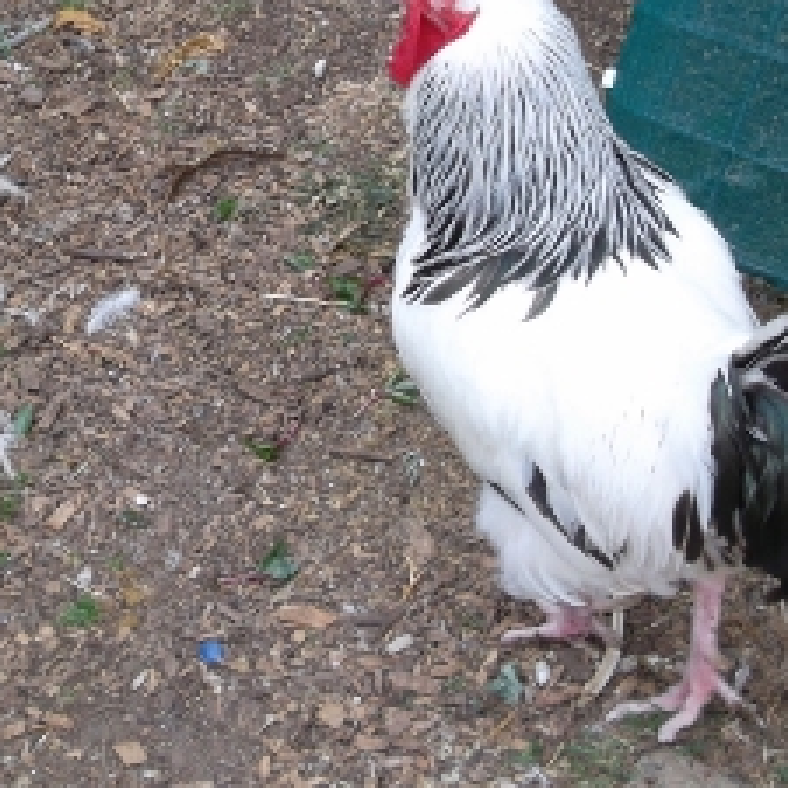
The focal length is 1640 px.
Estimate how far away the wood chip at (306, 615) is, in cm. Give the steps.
Endpoints: (275, 611), (336, 620)
Physical size: about 4.6 cm
Apparent size = sqrt((336 - 275)^2 + (620 - 611)^2) = 62 px
Distance = focal length * physical size / apparent size = 1640 * 4.6 / 62 = 121.7 cm
